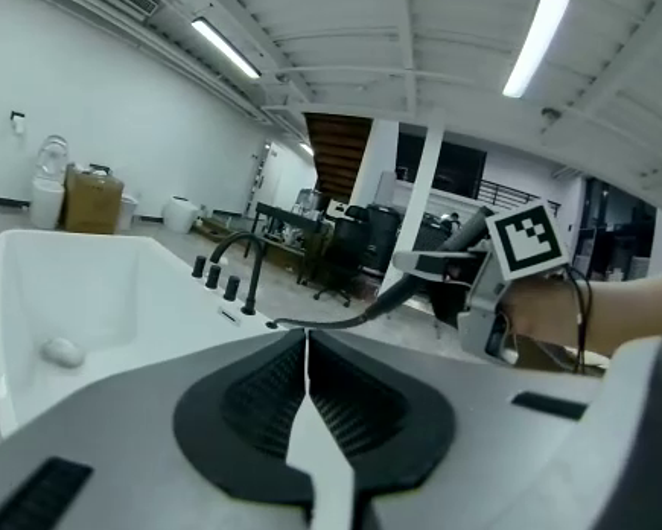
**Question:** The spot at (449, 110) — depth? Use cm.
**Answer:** About 270.3 centimeters.

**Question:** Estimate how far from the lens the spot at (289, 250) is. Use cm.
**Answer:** About 339.3 centimeters.

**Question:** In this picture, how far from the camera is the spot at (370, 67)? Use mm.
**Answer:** About 2022 millimeters.

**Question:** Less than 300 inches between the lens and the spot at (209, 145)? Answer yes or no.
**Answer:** Yes.

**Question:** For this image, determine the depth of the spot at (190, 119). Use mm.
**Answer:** About 3067 millimeters.

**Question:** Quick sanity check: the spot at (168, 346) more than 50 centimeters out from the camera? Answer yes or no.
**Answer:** Yes.

